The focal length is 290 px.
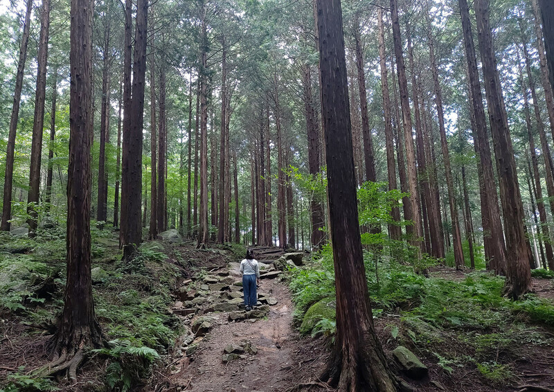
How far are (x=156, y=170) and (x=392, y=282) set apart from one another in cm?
1663

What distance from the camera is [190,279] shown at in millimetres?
11047

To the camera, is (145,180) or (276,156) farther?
(276,156)

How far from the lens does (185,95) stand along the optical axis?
2050 cm

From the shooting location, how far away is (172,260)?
11.9 metres

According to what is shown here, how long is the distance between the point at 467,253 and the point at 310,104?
17247 mm

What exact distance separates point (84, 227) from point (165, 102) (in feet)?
60.7

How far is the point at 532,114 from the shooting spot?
19828 mm

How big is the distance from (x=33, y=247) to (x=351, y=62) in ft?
64.1

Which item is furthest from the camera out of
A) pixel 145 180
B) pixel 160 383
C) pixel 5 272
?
pixel 145 180

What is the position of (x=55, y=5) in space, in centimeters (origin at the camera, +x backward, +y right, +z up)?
(-1425, -1087, 931)

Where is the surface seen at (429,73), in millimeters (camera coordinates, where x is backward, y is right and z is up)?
(-19594, 10287, 8234)

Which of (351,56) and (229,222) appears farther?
(229,222)

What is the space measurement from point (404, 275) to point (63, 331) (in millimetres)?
6370

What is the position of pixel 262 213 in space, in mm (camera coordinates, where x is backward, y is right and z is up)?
(-28969, -1483, -1759)

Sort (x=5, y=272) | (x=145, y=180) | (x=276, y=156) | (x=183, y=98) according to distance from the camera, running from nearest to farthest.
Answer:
(x=5, y=272) < (x=183, y=98) < (x=145, y=180) < (x=276, y=156)

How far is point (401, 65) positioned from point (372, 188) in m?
7.60

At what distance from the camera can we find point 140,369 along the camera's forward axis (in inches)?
176

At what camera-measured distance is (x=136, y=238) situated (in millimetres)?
9734

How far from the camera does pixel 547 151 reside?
17359mm

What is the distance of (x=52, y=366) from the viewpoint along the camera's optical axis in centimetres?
384

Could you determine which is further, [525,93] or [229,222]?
[229,222]

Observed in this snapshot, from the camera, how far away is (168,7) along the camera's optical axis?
16.9m
